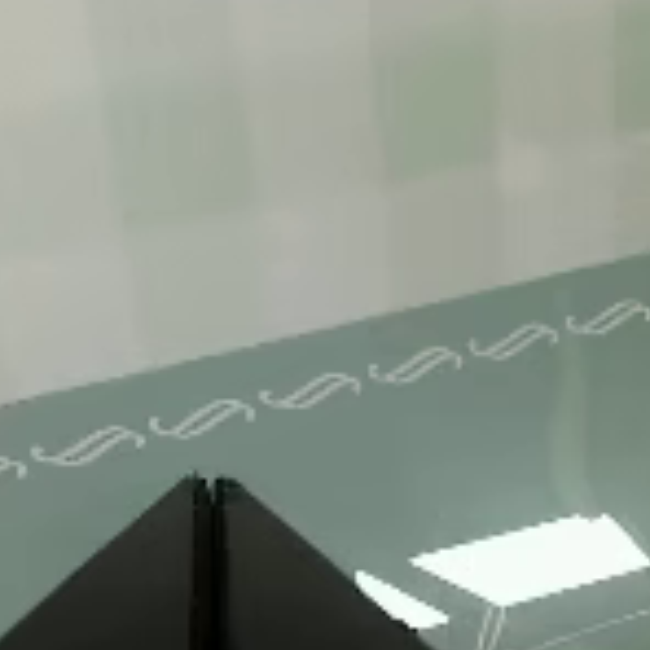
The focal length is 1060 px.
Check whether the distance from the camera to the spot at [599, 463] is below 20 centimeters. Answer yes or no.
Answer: No
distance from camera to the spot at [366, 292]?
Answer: 32.1 centimeters
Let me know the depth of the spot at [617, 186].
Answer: 34.5 centimeters
